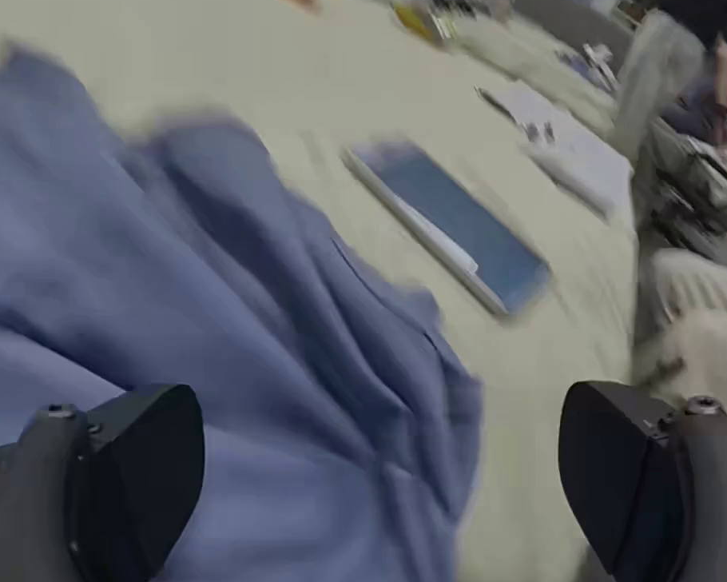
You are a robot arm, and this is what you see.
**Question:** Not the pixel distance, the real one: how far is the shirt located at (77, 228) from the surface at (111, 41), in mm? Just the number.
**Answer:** 218

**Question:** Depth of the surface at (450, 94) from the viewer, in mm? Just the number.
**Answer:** 490

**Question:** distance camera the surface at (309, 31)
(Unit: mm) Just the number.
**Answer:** 453

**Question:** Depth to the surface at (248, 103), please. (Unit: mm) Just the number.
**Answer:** 307

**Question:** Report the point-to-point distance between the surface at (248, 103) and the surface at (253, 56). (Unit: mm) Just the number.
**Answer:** 88

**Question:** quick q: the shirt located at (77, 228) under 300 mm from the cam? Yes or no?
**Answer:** yes

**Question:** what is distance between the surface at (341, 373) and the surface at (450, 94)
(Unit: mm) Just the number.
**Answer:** 422

